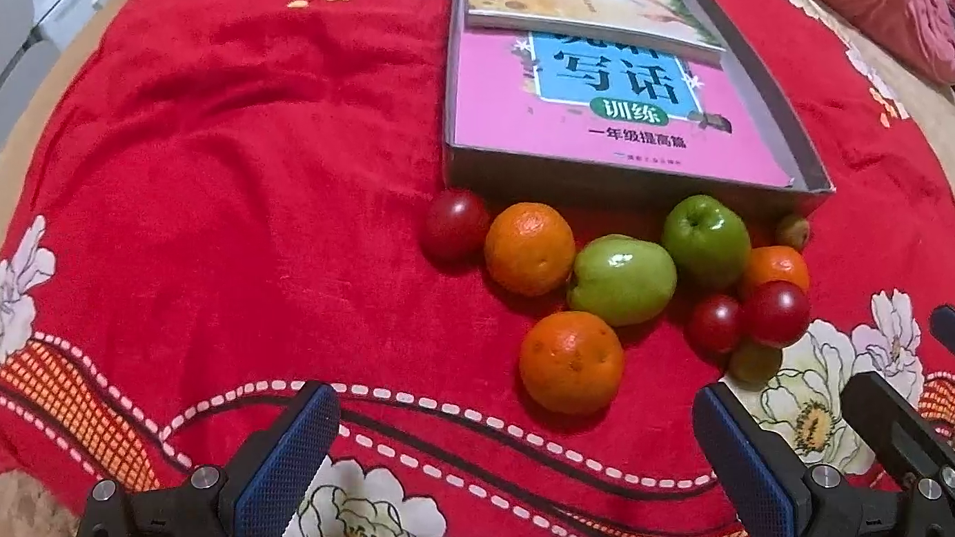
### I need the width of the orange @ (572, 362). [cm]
4.0 centimetres

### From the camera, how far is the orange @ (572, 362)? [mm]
147 millimetres

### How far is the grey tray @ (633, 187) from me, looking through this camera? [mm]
189 millimetres

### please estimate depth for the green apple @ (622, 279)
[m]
0.166 metres

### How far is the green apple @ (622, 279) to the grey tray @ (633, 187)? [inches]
1.9 inches

